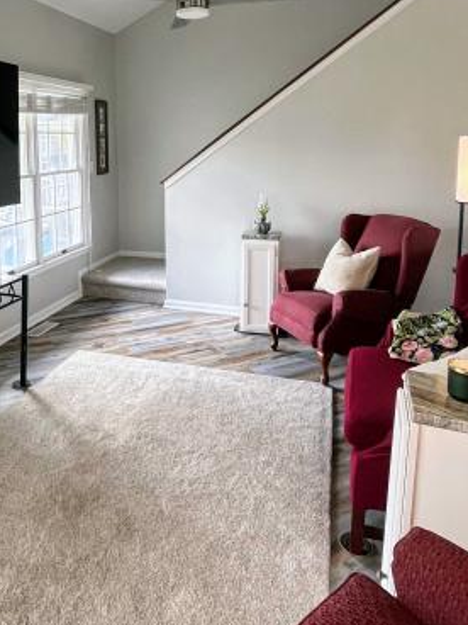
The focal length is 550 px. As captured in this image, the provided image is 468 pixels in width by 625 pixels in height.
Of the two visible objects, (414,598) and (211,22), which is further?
(211,22)

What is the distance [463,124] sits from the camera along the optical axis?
4087mm

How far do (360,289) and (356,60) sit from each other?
5.95ft

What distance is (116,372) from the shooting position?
3.62 meters

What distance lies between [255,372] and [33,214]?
2218mm

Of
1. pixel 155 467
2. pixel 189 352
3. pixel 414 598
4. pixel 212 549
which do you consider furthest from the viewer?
pixel 189 352

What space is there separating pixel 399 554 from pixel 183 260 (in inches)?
144

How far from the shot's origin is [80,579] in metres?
2.06

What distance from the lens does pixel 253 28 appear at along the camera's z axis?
5.28 metres

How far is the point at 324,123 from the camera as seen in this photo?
424cm

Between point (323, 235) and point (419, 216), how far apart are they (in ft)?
2.37

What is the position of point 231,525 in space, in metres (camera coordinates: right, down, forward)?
(-0.04, 0.80, 2.39)

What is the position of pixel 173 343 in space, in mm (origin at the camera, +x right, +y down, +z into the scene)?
(-473, 193, 4186)

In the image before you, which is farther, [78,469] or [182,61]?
[182,61]

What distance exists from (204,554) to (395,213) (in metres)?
3.03

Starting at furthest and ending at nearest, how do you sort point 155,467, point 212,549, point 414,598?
point 155,467, point 212,549, point 414,598

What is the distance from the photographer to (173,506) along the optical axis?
247 centimetres

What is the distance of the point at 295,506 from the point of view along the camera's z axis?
253 cm

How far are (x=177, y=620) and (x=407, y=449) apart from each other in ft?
3.01

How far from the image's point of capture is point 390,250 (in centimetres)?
382

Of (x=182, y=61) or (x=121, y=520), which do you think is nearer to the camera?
(x=121, y=520)

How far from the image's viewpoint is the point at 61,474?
260 centimetres

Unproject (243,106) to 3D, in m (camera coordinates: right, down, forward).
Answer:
(0.09, -2.21, 5.56)
